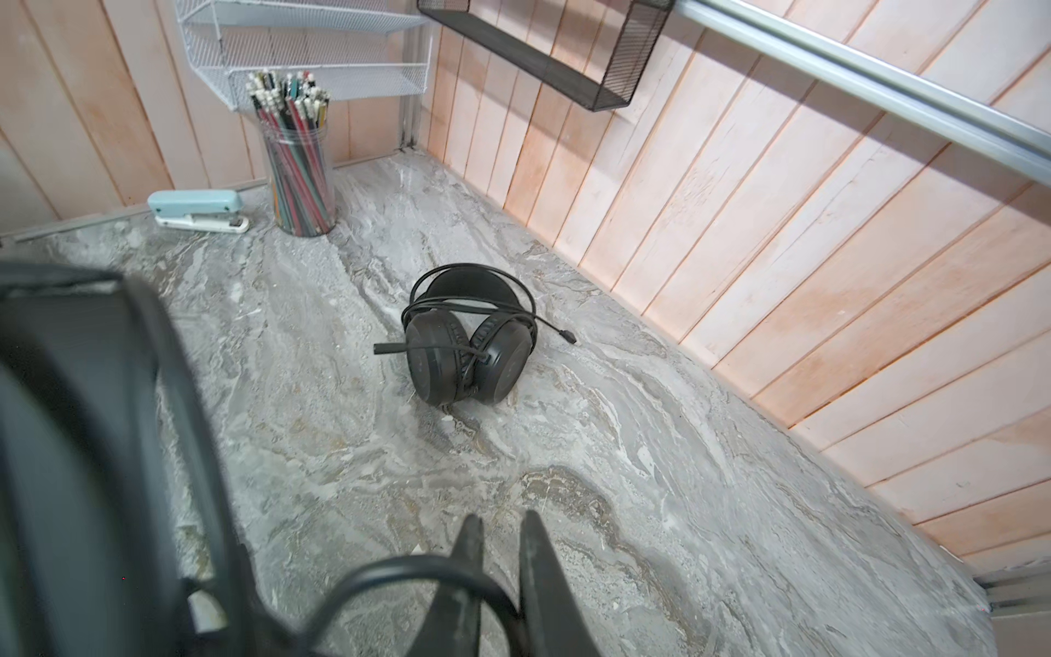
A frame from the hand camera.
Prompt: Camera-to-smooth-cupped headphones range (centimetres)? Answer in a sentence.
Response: The smooth-cupped headphones have a depth from the camera of 38 cm.

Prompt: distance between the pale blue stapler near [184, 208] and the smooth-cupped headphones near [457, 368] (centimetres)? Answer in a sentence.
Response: Between the pale blue stapler near [184, 208] and the smooth-cupped headphones near [457, 368], the distance is 43 cm.

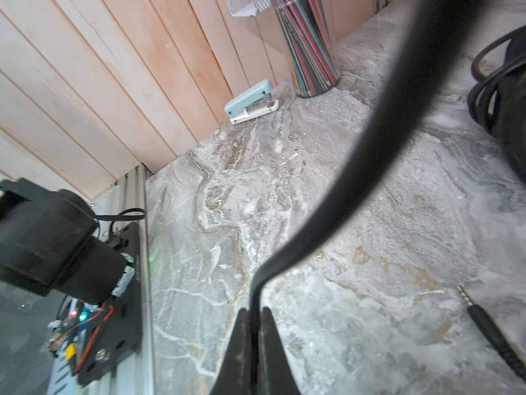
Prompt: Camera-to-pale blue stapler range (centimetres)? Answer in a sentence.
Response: The pale blue stapler has a depth from the camera of 42 cm.

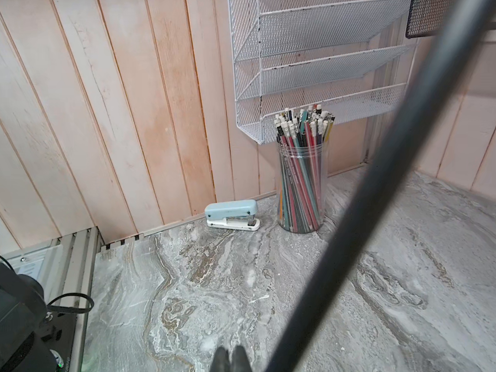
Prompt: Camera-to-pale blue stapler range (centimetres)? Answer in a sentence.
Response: The pale blue stapler has a depth from the camera of 48 cm.

